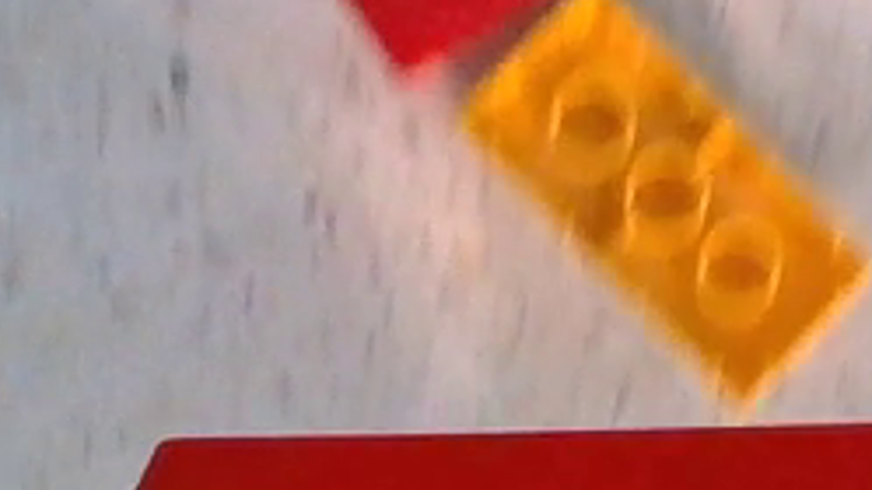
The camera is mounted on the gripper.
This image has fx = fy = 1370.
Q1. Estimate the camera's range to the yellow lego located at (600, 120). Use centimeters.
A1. 21.0 cm

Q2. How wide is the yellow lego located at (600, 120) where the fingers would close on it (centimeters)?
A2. 3.0 cm

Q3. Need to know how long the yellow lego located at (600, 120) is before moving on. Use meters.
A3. 0.063 m

